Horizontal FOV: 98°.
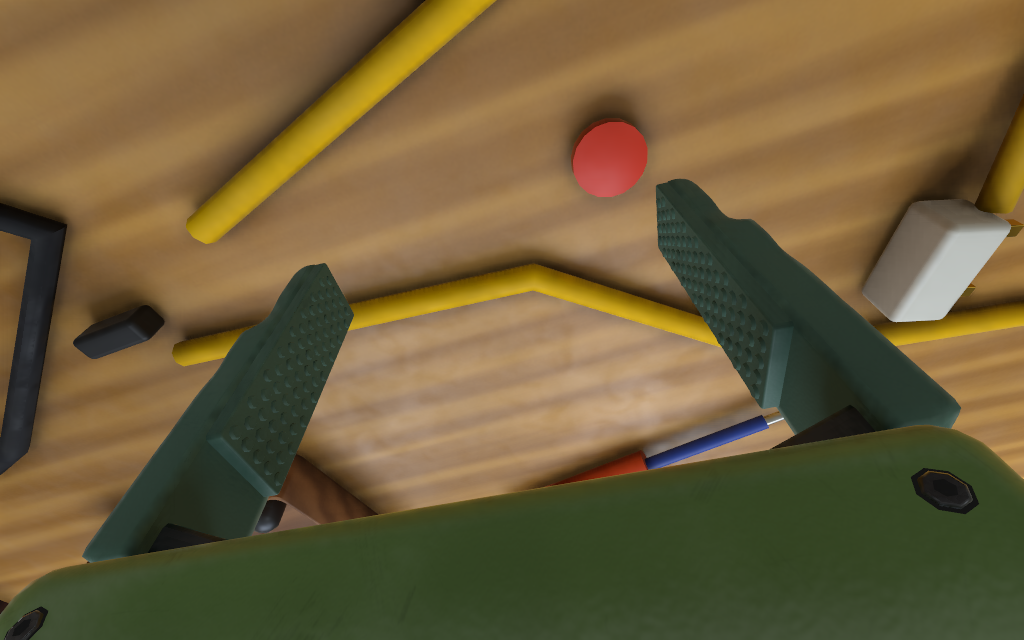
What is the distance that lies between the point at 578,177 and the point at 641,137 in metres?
0.037

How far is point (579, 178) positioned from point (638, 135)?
3.6 centimetres

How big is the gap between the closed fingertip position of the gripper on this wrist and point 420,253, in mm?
149

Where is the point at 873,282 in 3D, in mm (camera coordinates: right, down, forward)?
(241, -25, 298)

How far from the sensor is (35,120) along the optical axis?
229 mm

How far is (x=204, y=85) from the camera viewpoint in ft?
0.730

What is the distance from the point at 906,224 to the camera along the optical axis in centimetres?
27.1

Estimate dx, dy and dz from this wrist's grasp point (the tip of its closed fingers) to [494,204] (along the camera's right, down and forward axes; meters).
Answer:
(-0.004, -0.048, 0.121)

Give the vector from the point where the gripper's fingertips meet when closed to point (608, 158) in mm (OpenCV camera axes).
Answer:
(57, -64, 89)

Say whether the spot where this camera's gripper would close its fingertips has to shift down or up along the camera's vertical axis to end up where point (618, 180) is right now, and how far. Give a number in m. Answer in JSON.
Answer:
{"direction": "up", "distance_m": 0.055}

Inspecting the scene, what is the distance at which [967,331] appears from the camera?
0.317 meters

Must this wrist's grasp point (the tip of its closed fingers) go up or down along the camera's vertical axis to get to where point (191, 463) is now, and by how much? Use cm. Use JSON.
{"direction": "down", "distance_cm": 4.8}

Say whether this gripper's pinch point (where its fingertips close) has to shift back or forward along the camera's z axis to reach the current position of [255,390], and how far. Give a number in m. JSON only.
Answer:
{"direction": "back", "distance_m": 0.044}

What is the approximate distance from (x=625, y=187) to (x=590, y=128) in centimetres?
3.7

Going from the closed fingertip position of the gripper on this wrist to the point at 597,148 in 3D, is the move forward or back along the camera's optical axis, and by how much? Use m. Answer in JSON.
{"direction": "forward", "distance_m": 0.087}

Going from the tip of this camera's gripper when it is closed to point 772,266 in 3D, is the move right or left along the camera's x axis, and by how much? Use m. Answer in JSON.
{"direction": "right", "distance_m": 0.058}

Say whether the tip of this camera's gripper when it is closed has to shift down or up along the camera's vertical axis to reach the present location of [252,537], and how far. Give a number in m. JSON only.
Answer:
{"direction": "down", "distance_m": 0.047}

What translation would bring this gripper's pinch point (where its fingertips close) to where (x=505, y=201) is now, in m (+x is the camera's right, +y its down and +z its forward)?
(0.002, -0.049, 0.120)

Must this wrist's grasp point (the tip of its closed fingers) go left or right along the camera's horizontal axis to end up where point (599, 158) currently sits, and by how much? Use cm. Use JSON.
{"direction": "right", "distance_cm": 5.2}

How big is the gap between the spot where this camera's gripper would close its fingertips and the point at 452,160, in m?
0.127
